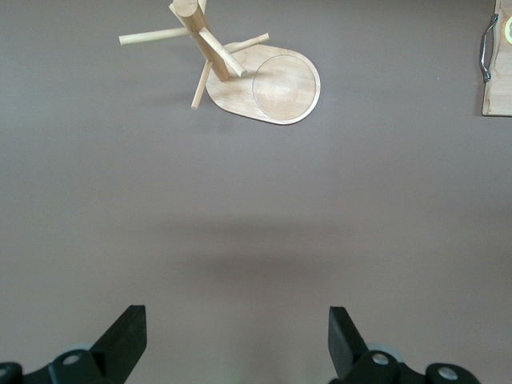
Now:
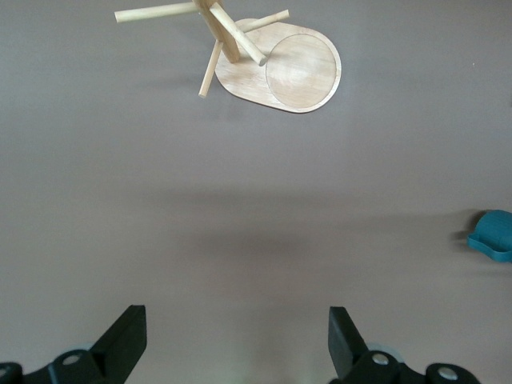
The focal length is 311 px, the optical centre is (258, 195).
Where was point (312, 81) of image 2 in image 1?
[294, 95]
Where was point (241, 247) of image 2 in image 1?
[233, 251]
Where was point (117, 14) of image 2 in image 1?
[121, 38]
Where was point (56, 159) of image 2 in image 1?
[60, 172]
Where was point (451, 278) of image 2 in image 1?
[433, 276]
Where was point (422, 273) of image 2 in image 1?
[406, 272]
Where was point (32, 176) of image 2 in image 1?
[37, 188]
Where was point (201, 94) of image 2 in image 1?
[193, 106]
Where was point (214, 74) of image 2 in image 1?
[205, 90]
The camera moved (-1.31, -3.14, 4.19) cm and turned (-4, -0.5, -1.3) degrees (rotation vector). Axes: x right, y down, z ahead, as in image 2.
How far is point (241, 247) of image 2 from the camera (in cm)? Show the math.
Match in image 1: (233, 251)
Lens distortion: small
With the camera's turn undone = (233, 251) rotated by (4, 0.5, 1.3) degrees = (235, 228)
Disparity in y = 228 - 247 = -19 px
Pixels from centre = 228 - 195 = 33 px
Depth = (focal length * move down - pixels from centre * move ahead) / disparity = (311 * (-3.14) - 33 * 4.19) / (-19) = (-976.54 - 138.27) / (-19) = -1114.81 / (-19) = 58.7 cm
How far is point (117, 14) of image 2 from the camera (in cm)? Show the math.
Match in image 1: (121, 38)
Lens distortion: small
With the camera's turn undone = (121, 38) rotated by (4, 0.5, 1.3) degrees = (123, 7)
Disparity in y = 7 - 14 = -7 px, too small to triangulate
Depth: about 27.9 cm
